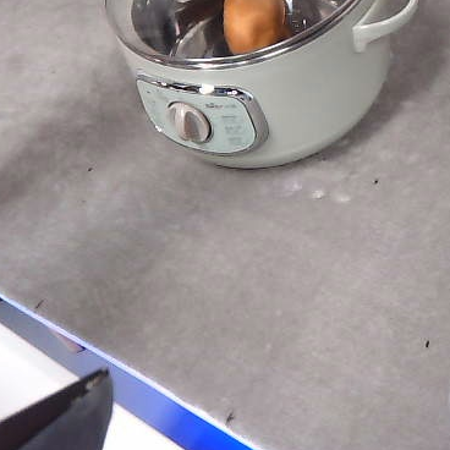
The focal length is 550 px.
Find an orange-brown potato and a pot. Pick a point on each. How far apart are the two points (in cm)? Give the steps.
Orange-brown potato: at (254, 16), depth ~ 49.5 cm
Pot: at (307, 95), depth ~ 45.5 cm
Gap in the image plane ~ 9.5 cm
Depth gap = 49.5 - 45.5 = 4.0 cm
Total distance = sqrt(gap in the image plane**2 + depth gap**2) = sqrt(9.5**2 + 4.0**2) = 10.3 cm
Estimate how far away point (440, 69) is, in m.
0.558
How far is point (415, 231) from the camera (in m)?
0.472
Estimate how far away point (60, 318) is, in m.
0.489
